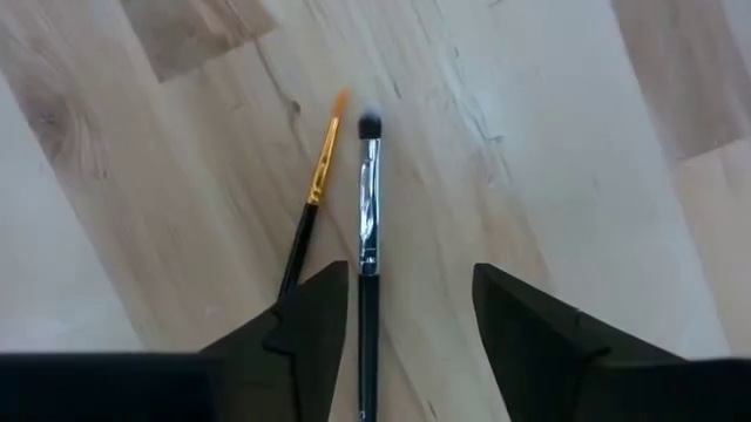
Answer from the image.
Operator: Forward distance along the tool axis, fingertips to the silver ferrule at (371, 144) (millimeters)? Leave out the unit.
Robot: 20
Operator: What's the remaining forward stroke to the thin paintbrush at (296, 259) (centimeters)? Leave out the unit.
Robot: 1.1
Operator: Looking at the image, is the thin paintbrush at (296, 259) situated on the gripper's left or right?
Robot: left
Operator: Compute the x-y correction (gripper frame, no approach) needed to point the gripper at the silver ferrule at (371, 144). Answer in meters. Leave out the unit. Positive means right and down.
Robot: [-0.012, -0.034]
